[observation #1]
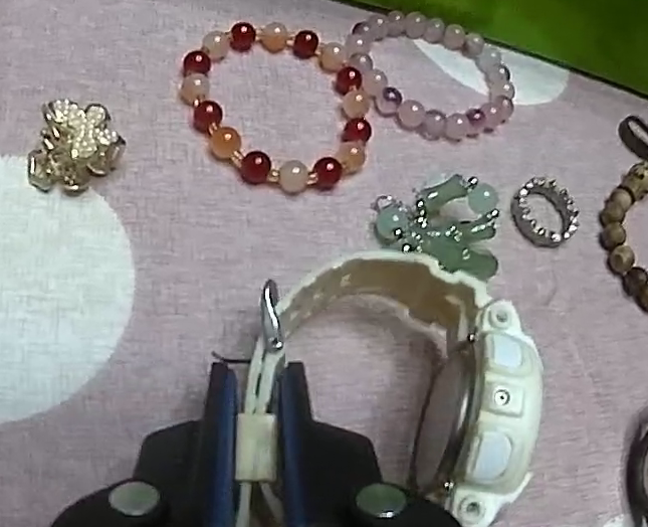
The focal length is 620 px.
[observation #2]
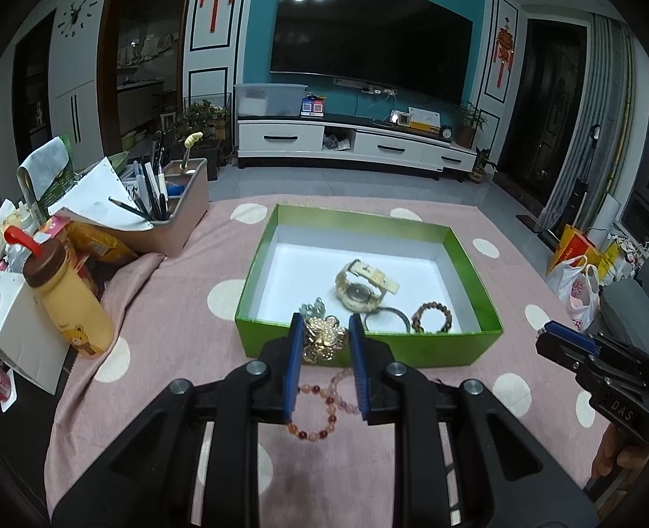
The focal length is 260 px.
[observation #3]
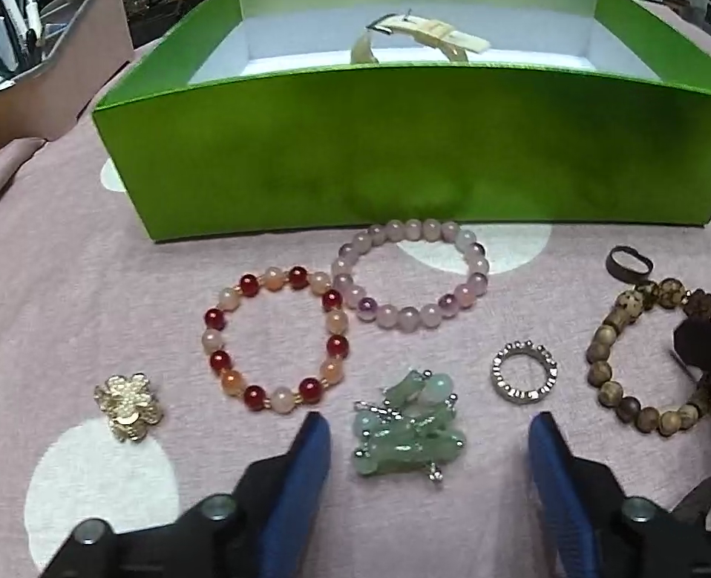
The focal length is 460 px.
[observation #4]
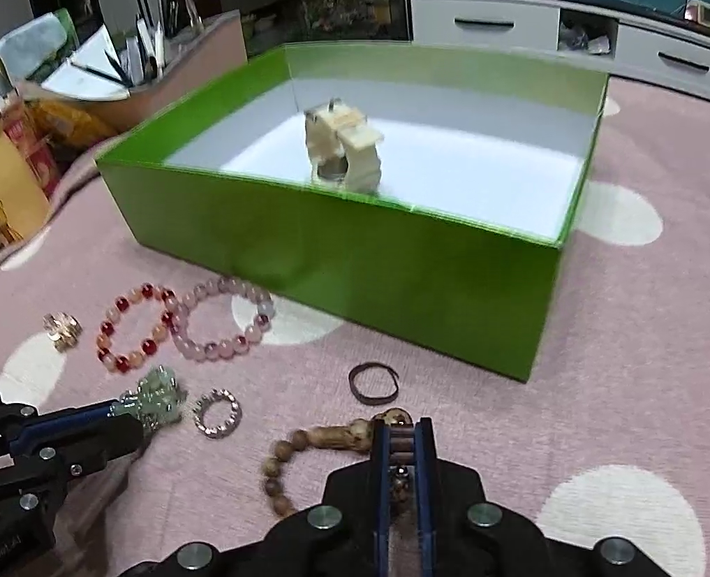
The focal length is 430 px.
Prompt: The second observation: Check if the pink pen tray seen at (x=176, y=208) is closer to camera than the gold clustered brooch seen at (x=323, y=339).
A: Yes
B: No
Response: B

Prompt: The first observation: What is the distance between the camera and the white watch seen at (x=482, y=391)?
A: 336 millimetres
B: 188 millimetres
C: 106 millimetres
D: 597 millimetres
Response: C

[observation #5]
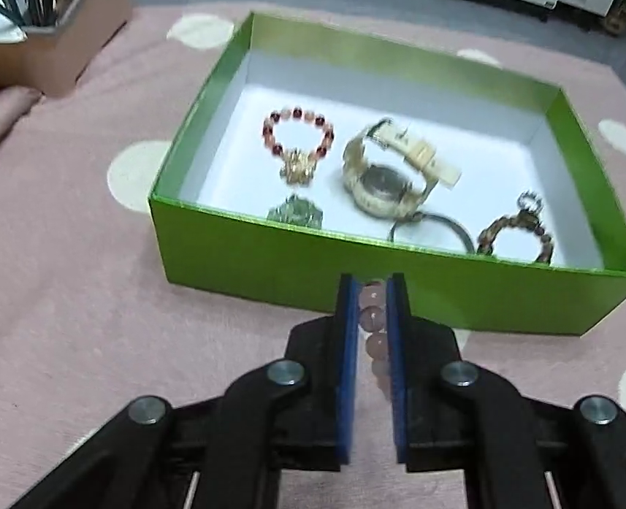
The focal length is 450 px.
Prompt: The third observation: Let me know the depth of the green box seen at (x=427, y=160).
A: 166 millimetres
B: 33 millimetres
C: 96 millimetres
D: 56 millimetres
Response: A

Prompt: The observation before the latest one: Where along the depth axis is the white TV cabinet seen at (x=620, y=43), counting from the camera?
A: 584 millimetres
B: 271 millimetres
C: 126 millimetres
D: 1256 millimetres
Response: D

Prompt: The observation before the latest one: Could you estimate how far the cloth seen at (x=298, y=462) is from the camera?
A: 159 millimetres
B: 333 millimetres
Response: A

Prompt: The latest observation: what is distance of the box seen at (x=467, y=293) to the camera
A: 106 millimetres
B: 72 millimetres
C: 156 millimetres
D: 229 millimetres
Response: D

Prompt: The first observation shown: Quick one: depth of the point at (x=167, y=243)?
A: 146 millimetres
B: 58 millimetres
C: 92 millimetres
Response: A

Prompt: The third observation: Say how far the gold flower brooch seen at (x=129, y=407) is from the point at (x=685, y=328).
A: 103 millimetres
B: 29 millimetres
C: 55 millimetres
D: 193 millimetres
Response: D

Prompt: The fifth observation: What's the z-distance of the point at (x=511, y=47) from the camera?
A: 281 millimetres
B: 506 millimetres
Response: B

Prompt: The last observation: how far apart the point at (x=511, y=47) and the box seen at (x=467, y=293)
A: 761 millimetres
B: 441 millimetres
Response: B

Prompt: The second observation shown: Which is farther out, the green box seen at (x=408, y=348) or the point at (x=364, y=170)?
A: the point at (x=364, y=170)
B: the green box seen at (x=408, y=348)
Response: A

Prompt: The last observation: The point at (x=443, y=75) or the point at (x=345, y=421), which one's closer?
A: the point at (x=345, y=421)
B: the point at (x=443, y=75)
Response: A

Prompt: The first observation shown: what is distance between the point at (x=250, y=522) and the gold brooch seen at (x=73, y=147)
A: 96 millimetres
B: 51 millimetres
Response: A

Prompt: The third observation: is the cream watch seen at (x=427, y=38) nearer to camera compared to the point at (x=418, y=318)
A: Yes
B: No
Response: B

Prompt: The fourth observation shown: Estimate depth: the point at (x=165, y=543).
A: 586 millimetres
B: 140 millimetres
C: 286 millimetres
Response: B

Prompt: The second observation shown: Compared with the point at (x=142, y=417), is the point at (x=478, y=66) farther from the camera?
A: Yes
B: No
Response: A

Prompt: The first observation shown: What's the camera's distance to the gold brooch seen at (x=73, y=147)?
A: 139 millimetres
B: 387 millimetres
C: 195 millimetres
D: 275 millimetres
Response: A

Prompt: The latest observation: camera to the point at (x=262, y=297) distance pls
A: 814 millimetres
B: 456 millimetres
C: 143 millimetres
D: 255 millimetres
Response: D

